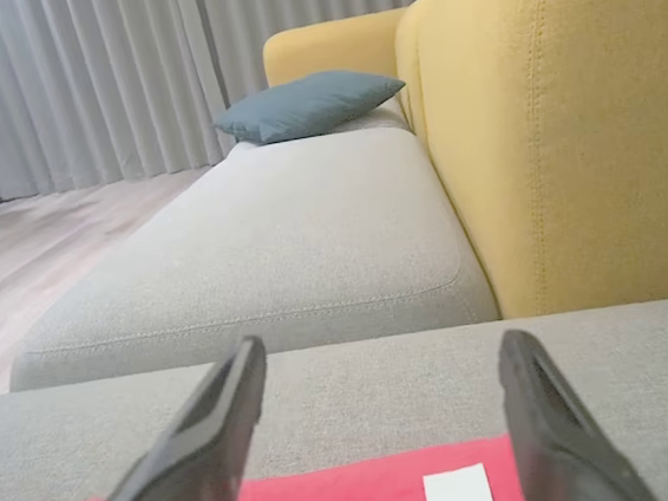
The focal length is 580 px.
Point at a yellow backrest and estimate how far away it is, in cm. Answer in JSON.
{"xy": [634, 53], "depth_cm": 45.4}
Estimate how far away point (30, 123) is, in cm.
363.8
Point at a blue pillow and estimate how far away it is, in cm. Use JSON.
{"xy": [303, 106], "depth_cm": 164.9}
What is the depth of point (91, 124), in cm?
364.1
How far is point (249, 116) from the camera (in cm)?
169.8
